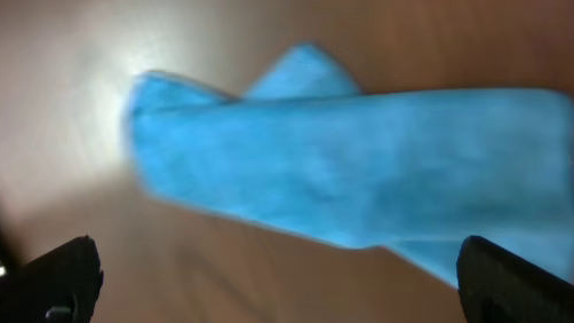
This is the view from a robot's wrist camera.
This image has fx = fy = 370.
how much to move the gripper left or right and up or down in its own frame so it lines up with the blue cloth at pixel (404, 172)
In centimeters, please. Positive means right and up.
[10.0, -7.6]
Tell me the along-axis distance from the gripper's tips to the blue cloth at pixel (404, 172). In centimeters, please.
17.4
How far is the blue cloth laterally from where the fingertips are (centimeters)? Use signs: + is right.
10.0
